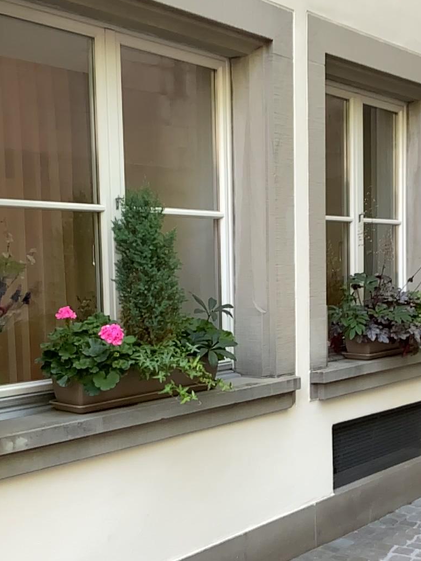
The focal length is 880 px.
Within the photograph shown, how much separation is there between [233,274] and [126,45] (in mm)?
1101

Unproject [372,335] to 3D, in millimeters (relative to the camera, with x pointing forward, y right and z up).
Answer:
(4660, 873, -297)

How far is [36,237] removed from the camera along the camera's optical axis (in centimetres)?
444

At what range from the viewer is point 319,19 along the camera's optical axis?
429 cm

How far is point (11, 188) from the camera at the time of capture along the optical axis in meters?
4.36

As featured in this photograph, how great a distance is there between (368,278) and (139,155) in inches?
59.1

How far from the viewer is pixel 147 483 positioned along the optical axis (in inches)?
133

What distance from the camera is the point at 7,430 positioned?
9.56 ft

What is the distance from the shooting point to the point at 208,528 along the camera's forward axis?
3666 millimetres

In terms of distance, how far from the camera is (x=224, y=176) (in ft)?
13.3

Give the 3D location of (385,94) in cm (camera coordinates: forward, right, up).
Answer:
(502, 100, 106)

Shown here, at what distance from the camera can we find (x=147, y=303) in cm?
345

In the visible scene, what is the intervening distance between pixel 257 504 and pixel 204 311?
3.03ft

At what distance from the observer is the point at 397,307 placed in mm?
4912

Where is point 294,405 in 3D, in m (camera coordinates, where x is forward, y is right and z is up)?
(4.15, 0.40, -0.60)
